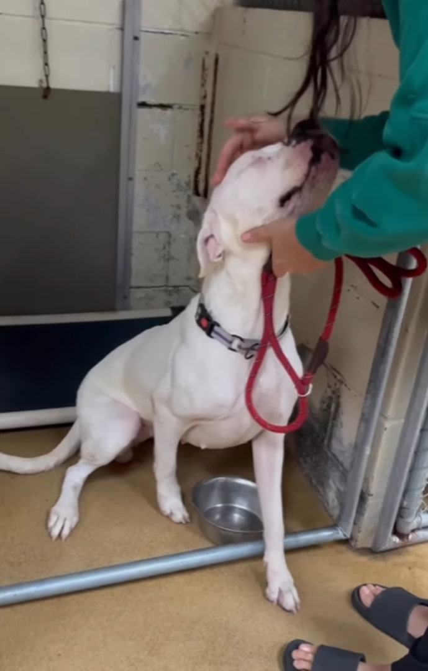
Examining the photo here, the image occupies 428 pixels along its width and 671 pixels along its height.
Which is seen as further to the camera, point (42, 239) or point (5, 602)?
point (42, 239)

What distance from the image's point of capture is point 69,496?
1846mm

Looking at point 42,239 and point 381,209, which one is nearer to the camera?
point 381,209

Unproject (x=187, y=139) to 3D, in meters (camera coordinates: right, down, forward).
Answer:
(-0.10, -0.78, 2.72)

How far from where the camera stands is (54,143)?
2539 millimetres

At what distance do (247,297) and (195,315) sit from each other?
6.4 inches

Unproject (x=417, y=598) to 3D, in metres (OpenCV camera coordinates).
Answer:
(0.45, 0.58, 1.52)

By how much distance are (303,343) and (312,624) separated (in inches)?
32.3

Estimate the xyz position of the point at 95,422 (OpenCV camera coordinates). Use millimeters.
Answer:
(-313, 229, 1812)

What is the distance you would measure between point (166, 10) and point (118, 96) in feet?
1.14

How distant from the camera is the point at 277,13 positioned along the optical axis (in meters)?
2.14

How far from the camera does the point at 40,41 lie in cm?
239

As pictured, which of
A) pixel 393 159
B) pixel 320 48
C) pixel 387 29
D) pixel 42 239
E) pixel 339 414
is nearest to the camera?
pixel 393 159

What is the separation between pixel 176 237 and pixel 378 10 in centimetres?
144

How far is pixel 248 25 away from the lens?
2.31 metres

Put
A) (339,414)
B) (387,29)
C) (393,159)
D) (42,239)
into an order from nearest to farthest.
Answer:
(393,159) → (387,29) → (339,414) → (42,239)

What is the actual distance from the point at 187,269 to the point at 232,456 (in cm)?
105

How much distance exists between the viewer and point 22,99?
96.2 inches

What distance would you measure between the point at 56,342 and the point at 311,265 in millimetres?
1501

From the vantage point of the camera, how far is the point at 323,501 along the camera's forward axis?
2.00 meters

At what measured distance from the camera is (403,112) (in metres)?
1.01

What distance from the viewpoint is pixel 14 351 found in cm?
246

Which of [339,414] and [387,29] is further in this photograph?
[339,414]
